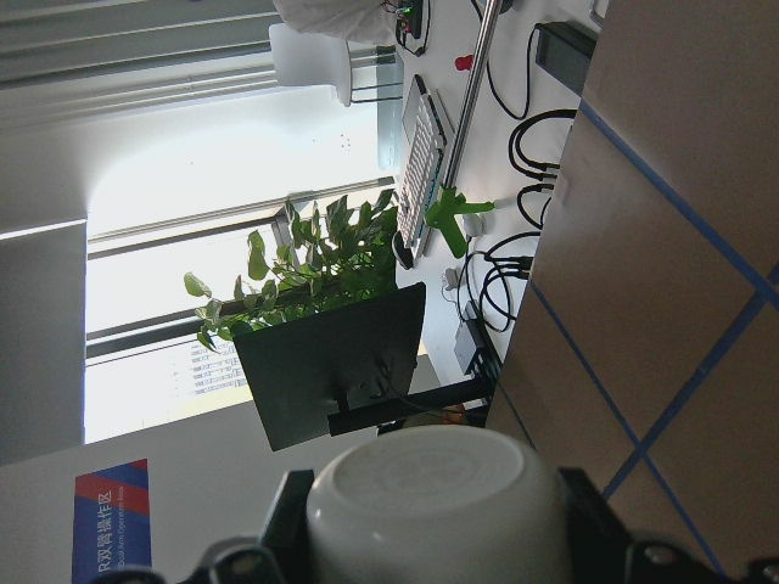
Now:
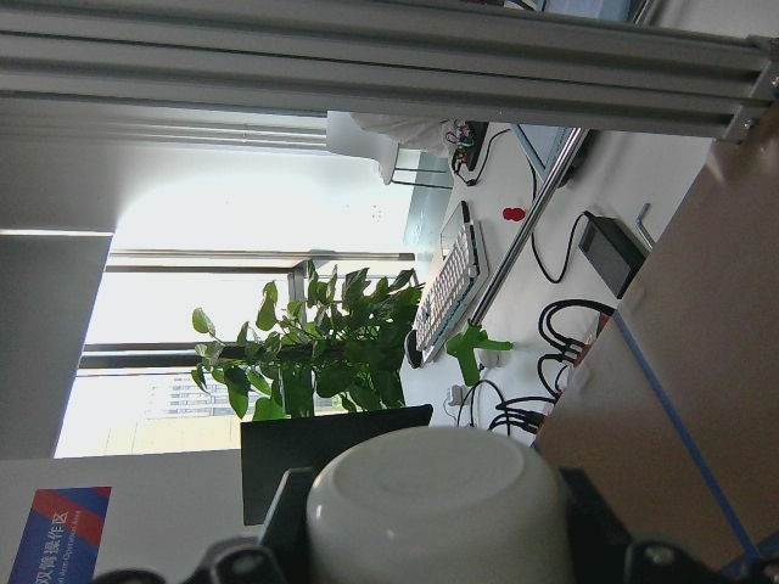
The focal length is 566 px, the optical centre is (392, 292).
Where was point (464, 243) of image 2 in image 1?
[425, 117]
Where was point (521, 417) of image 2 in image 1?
[514, 266]
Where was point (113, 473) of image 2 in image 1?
[145, 446]
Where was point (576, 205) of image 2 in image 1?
[526, 24]
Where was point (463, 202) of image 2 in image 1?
[416, 76]
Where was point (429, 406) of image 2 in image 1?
[421, 285]
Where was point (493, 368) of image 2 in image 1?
[480, 236]
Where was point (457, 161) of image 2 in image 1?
[401, 33]
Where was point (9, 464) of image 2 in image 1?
[42, 458]
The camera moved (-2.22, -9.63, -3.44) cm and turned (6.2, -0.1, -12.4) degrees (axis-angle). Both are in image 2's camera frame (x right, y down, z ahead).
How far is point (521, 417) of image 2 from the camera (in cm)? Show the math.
Match in image 1: (514, 266)
Lens distortion: small
Corrected for the turn = (514, 266) rotated by (-6.2, 0.1, 12.4) degrees = (512, 354)
Disparity in y = 354 - 417 = -63 px
Pixels from centre = 354 - 292 = 62 px
Depth = (focal length * move down - pixels from centre * move ahead) / disparity = (566 * (-9.63) - 62 * (-3.44)) / (-63) = (-5450.58 - (-213.28)) / (-63) = -5237.3 / (-63) = 83.1 cm
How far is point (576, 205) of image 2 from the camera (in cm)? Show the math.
Match in image 1: (526, 24)
Lens distortion: small
Corrected for the turn = (526, 24) rotated by (-6.2, 0.1, 12.4) degrees = (567, 128)
Disparity in y = 128 - 205 = -77 px
Pixels from centre = 128 - 292 = -164 px
Depth = (focal length * move down - pixels from centre * move ahead) / disparity = (566 * (-9.63) - (-164) * (-3.44)) / (-77) = (-5450.58 - 564.16) / (-77) = -6014.74 / (-77) = 78.1 cm
